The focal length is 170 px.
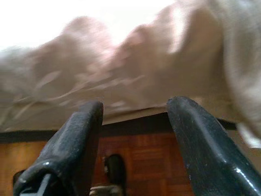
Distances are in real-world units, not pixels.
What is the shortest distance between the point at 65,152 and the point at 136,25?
0.131 meters

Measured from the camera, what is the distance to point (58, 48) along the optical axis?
0.165 meters

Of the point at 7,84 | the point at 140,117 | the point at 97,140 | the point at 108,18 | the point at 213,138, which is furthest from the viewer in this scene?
the point at 140,117

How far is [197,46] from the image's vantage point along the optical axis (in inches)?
6.31

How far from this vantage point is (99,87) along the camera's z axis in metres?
0.206

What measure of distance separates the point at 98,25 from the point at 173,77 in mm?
102

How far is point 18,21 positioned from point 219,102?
0.822 feet

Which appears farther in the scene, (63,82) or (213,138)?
(63,82)

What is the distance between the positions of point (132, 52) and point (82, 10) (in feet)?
0.203

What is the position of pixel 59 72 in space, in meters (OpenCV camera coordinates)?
(-0.078, -0.026, 0.184)

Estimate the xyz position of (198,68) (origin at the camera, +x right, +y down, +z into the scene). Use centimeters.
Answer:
(7.7, -3.0, 18.2)

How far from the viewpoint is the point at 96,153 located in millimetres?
80

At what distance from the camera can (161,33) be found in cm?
15.2

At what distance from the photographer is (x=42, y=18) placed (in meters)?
0.160

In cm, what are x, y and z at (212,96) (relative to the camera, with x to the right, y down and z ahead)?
(11.0, 0.1, 21.5)

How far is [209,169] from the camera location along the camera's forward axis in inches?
2.34

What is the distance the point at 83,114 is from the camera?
2.90 inches

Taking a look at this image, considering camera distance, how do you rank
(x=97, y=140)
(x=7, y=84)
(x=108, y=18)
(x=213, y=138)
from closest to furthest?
(x=213, y=138) → (x=97, y=140) → (x=108, y=18) → (x=7, y=84)

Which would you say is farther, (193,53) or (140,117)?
(140,117)

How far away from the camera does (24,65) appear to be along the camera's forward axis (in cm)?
17.3

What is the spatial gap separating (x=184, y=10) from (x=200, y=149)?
0.127 meters

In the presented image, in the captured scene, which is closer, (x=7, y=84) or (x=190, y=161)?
(x=190, y=161)

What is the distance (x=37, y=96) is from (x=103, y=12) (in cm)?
13.7
